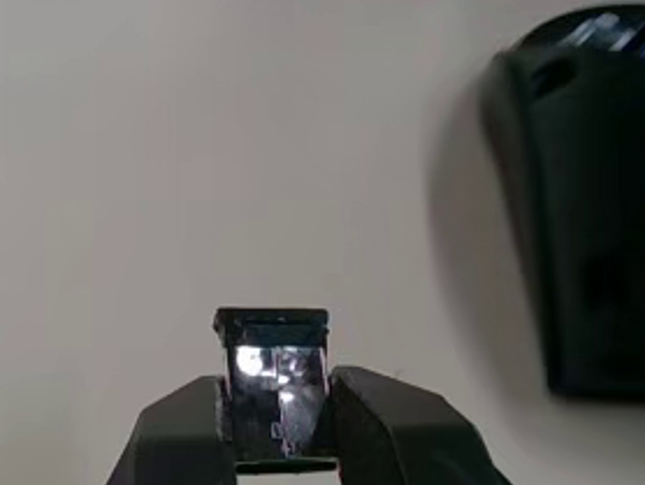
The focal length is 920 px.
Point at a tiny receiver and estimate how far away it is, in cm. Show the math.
Location: (277, 384)
Edges: (270, 310), (276, 468)
Size in the image = √((276 - 270)² + (468 - 310)²) = 158 px
Physical size ≈ 1.8 cm
Depth = focal length · physical size / size in the image = 920 · 1.8 / 158 = 10.5 cm
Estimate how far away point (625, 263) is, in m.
0.17
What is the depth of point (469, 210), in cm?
20.1
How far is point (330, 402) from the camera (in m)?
0.10
